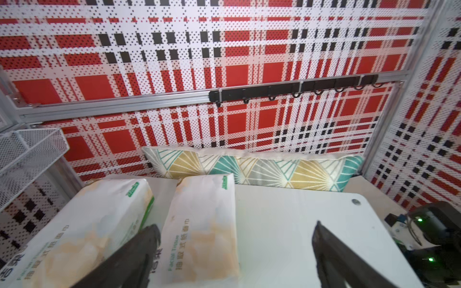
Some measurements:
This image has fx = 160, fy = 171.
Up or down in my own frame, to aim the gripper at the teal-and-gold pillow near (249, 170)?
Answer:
down
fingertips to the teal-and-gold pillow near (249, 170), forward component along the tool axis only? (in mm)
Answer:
204 millimetres
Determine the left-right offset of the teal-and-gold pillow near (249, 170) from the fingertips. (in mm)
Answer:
33 millimetres right
